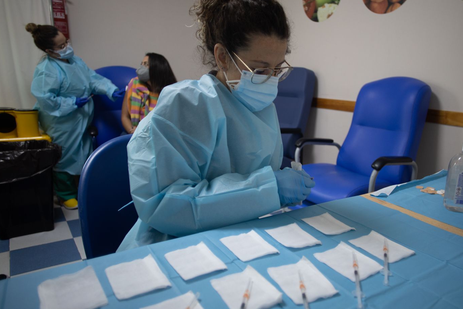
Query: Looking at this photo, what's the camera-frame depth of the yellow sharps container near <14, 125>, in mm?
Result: Approximately 1935 mm.
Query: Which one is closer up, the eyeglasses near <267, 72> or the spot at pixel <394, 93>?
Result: The eyeglasses near <267, 72>.
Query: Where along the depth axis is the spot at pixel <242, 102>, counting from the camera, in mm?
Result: Approximately 941 mm.
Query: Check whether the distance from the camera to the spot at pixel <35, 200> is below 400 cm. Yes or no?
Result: Yes.
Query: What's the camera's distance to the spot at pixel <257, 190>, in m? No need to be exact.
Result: Approximately 0.80 m.
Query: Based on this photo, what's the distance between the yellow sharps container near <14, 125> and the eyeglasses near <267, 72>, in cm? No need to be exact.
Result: Approximately 165 cm.
